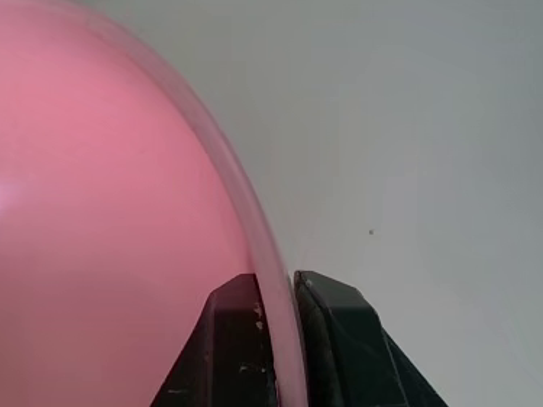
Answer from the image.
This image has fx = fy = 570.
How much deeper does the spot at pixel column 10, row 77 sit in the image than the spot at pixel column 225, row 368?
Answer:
About 2 inches further away.
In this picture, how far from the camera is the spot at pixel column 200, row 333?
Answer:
Somewhere near 3 inches.
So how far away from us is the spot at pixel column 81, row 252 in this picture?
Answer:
Approximately 5 inches.
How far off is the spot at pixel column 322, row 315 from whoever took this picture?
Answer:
About 3 inches.
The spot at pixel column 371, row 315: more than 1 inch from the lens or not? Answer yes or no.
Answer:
yes
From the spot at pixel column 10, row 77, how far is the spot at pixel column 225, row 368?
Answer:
I get 3 inches.
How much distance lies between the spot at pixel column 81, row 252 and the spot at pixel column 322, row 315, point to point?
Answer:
About 3 inches, straight-line.
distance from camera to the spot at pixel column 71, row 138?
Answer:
Looks like 5 inches.
